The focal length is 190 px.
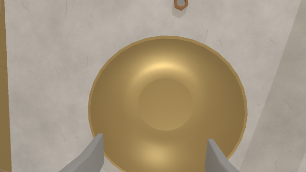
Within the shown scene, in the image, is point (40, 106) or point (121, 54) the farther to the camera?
point (40, 106)

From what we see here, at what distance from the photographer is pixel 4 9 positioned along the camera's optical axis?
25.1 centimetres

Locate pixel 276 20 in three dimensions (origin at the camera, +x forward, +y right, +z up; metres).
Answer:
(0.232, 0.154, 0.082)

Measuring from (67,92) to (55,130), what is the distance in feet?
0.21

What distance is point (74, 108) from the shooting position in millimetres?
276

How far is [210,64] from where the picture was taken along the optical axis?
8.68 inches

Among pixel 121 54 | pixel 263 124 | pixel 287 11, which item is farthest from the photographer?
pixel 263 124

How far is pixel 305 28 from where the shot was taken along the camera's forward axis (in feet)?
0.76

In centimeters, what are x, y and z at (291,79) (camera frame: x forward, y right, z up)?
(24.7, 18.3, 0.8)

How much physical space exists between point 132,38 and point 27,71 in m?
0.16

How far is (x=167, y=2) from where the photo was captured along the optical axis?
0.24m

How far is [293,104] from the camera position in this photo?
25.4cm

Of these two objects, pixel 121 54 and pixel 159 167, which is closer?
pixel 121 54

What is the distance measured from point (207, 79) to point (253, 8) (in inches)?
4.10

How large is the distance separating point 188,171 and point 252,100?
0.426 ft

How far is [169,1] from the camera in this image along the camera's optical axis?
23.5cm

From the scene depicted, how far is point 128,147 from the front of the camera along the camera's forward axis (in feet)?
0.85
